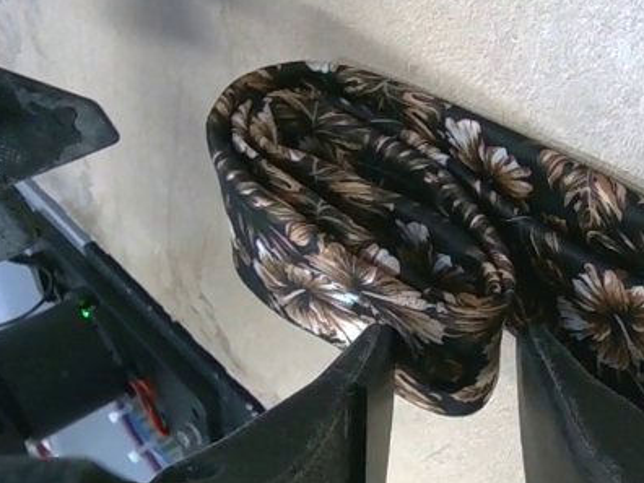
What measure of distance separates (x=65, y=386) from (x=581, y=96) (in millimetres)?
333

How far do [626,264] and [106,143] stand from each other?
147mm

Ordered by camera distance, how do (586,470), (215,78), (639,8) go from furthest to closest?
(215,78) > (639,8) > (586,470)

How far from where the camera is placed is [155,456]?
1.514ft

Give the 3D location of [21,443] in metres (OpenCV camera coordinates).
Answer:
(-0.145, 0.100, 0.379)

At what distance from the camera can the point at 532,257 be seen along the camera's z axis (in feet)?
0.459

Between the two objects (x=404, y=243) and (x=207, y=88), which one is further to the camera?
(x=207, y=88)

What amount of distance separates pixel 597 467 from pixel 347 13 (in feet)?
0.426

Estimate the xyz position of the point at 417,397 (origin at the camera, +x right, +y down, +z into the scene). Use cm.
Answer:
(2.0, 3.2, 14.5)

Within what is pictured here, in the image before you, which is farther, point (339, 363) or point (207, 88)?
point (207, 88)

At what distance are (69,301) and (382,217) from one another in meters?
0.305

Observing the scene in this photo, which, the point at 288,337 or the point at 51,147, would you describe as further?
the point at 288,337

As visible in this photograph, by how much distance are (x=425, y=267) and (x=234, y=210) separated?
1.83 inches

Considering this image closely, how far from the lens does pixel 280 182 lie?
0.157m

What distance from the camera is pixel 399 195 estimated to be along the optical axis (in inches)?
6.03

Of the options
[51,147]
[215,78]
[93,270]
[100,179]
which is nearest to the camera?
[51,147]

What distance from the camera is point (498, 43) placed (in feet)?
0.451

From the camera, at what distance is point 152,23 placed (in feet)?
0.830

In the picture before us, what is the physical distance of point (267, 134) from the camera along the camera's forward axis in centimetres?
16.5

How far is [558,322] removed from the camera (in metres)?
0.142

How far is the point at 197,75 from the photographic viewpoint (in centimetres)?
24.2

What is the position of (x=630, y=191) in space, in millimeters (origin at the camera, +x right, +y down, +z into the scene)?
(56, -9, 122)

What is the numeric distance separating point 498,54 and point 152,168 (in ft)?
0.648
